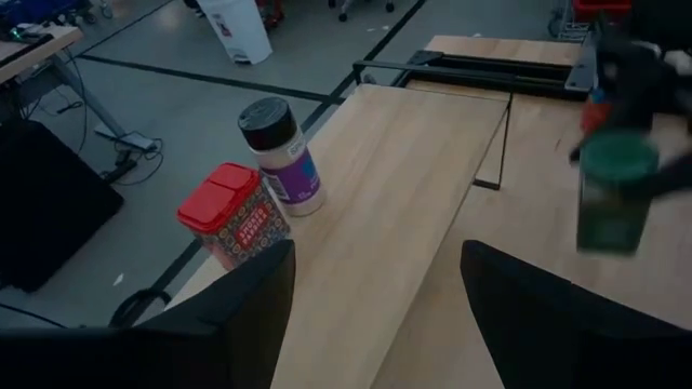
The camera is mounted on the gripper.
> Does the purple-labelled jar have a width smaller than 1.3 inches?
No
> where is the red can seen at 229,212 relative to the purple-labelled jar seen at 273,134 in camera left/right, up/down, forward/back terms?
Left 1.2 inches, down 2.4 inches, back 0.4 inches
